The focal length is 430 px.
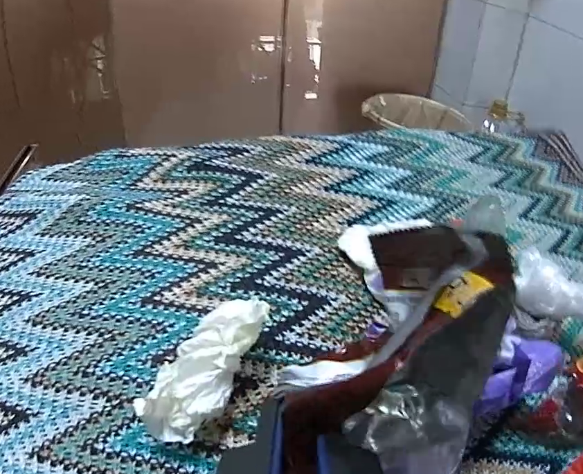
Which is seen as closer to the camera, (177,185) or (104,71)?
(177,185)

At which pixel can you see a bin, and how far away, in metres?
(410, 113), 1.114 metres

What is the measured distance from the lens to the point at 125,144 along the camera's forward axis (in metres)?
1.154

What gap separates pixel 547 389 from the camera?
0.159 m

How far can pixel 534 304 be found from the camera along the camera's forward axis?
0.218m

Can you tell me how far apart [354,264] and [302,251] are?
0.113ft

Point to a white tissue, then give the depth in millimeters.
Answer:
(203, 369), 166 millimeters

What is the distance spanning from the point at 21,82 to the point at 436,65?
109.0cm

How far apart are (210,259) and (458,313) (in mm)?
184

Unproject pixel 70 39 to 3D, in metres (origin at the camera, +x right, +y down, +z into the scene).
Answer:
(-0.402, -0.378, 0.651)

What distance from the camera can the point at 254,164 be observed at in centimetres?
34.0

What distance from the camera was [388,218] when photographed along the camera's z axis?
0.989 ft

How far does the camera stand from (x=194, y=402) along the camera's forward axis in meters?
0.157

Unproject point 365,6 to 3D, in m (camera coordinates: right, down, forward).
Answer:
(0.193, -0.631, 1.023)

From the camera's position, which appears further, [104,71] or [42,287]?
[104,71]

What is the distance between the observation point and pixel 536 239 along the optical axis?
0.301m

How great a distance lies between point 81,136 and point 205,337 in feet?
2.378

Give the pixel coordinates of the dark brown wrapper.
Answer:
(452,314)

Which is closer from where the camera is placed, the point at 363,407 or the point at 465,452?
the point at 363,407

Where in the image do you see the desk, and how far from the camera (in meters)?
(85, 279), 0.240 meters

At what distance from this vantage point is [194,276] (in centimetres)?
24.6
